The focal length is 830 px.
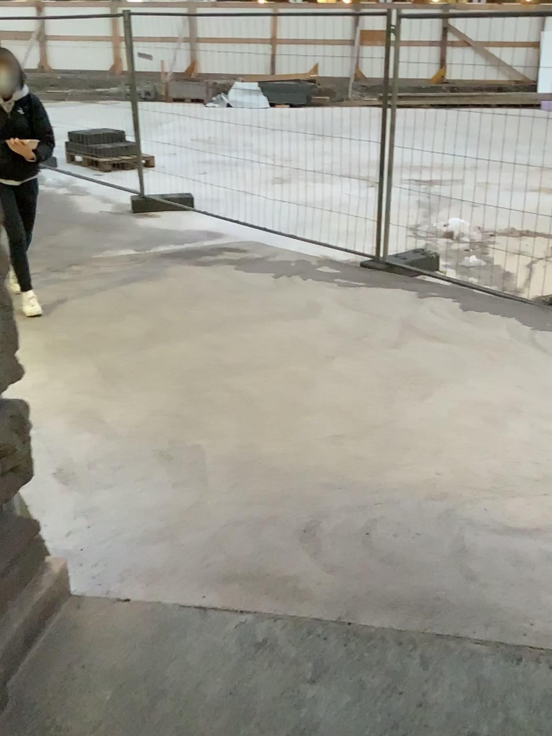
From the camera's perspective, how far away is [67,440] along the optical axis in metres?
3.39

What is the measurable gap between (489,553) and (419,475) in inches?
22.2

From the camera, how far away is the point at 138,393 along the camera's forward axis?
3926 millimetres

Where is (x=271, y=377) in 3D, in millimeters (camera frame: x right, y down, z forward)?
(-24, 49, 4079)

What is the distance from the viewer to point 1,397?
2.04 meters

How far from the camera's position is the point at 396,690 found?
6.32ft

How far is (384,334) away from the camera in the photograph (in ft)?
15.5

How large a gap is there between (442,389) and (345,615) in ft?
6.05

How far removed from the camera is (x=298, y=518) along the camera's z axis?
8.97 ft

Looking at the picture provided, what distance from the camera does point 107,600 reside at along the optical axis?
228 cm

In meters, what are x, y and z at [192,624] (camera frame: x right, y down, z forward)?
(-0.22, 0.67, 2.18)

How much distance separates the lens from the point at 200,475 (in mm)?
3065

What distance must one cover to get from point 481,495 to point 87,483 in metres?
1.40

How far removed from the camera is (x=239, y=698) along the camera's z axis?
6.28 feet

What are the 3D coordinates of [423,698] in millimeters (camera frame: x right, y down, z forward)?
(339, 759, 1901)
